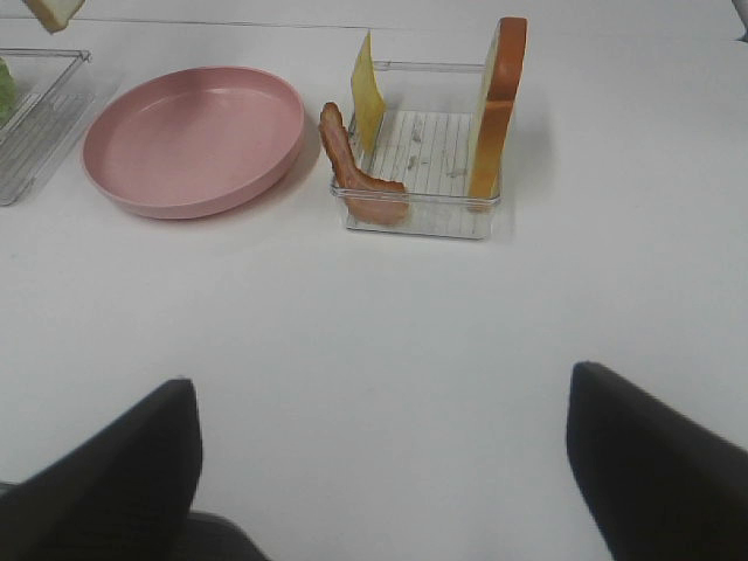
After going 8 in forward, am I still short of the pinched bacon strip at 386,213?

Yes.

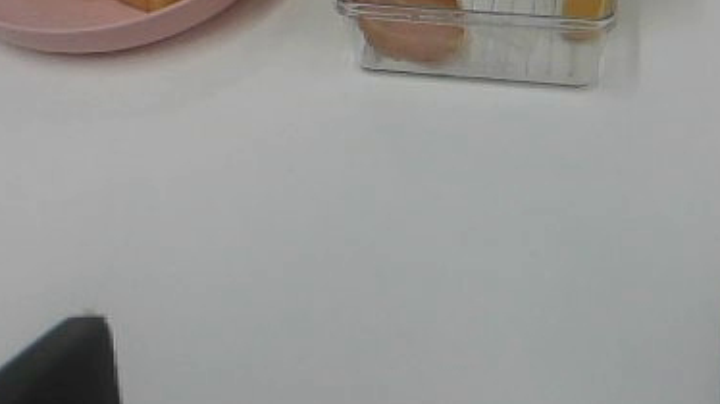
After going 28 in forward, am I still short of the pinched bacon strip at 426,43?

No.

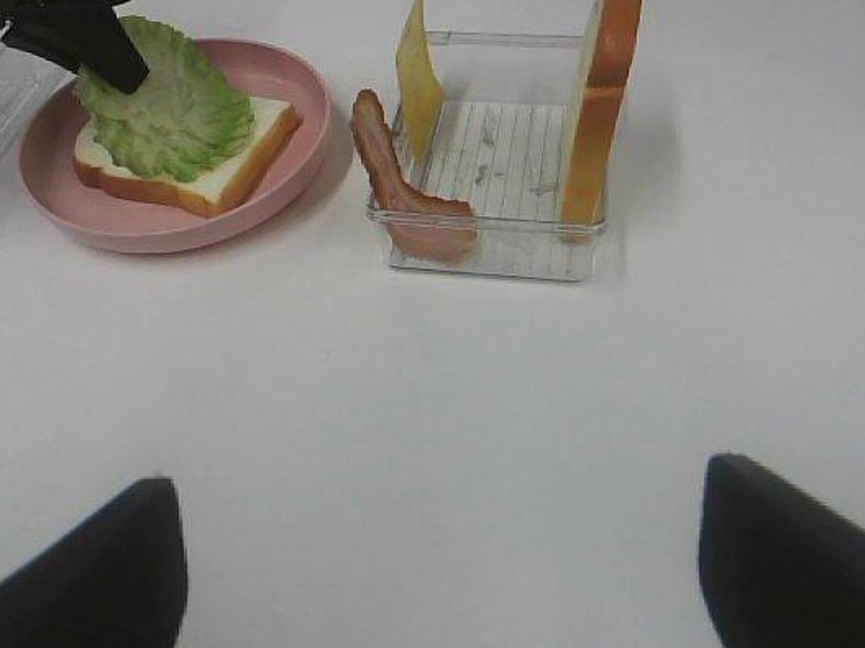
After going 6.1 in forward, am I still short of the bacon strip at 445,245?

Yes.

